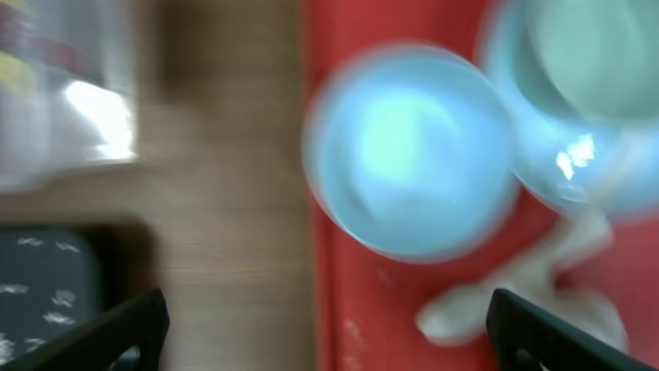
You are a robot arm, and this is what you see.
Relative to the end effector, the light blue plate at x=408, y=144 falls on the right.
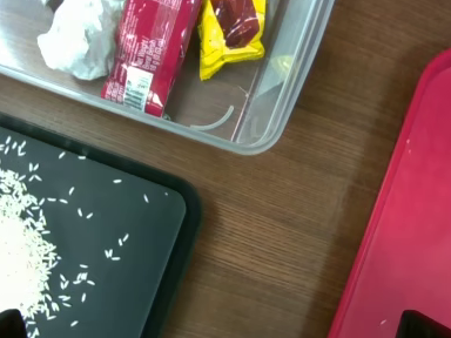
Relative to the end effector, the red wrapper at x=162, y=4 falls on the left.
